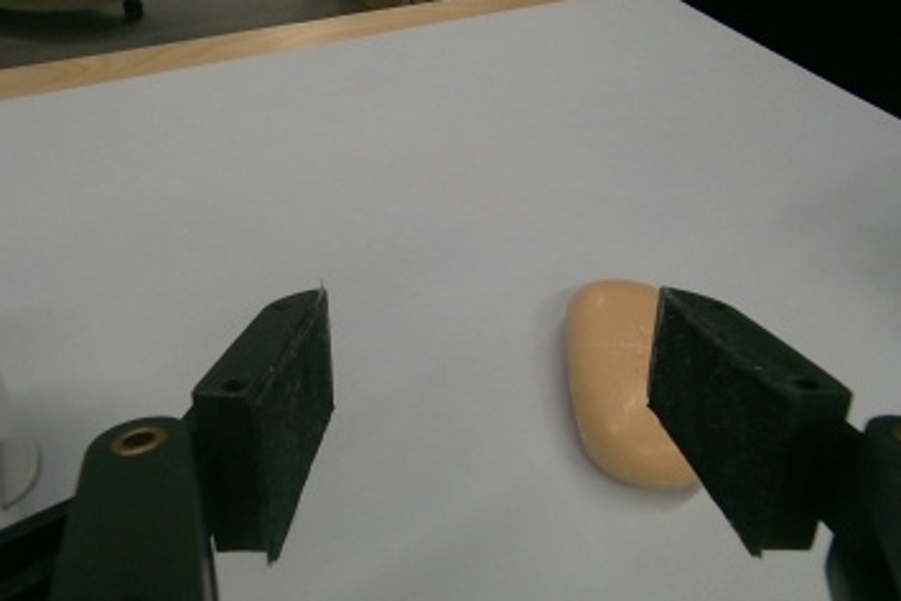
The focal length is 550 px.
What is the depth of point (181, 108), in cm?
32.6
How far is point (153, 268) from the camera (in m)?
0.246
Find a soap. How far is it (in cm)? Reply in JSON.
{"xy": [617, 378], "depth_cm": 20.8}
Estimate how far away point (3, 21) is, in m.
1.534
